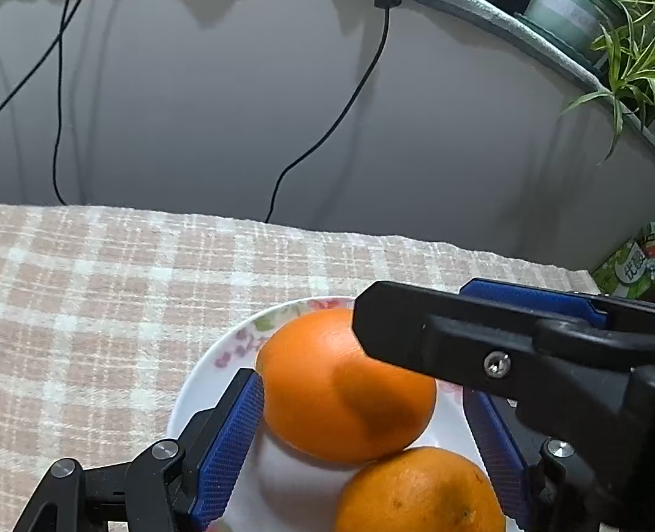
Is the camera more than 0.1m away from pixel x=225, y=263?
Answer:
yes
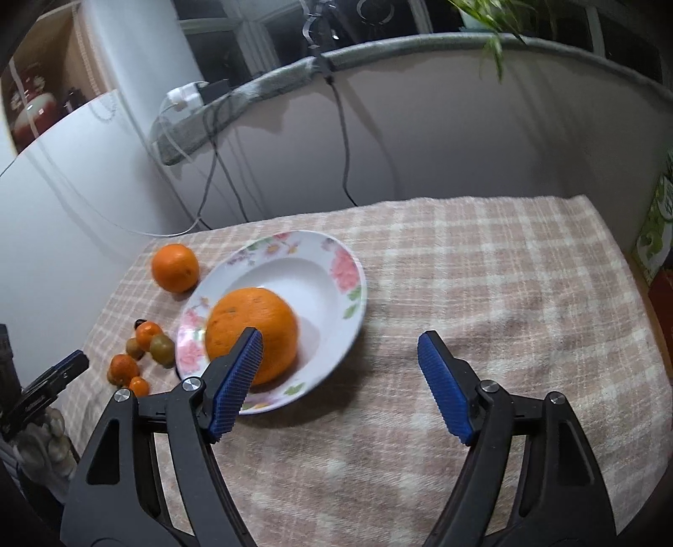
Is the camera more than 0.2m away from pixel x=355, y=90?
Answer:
yes
